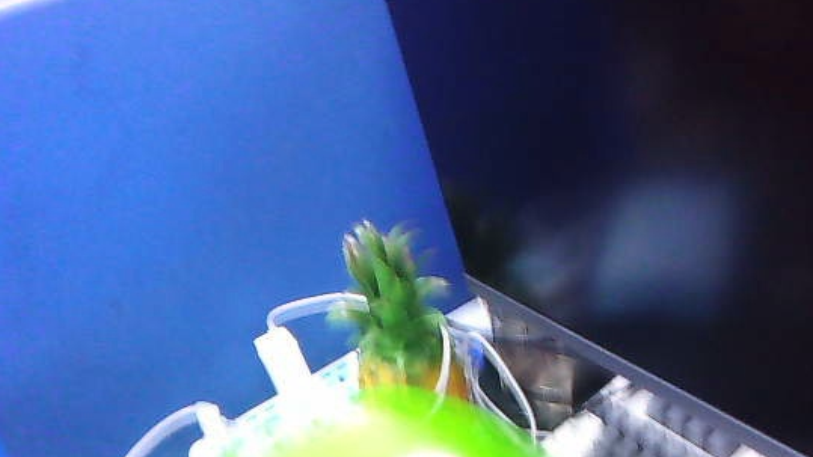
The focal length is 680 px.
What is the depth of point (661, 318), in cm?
35.3
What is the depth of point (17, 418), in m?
0.559
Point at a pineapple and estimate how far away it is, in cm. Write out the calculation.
Position in the image: (398, 329)
Endpoints: (386, 383), (392, 229)
Size in the image = √((392 - 386)² + (383 - 229)²) = 154 px
Actual size ≈ 12.9 cm
Depth = focal length × actual size / size in the image = 680 × 12.9 / 154 = 57.0 cm
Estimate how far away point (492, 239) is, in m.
0.462
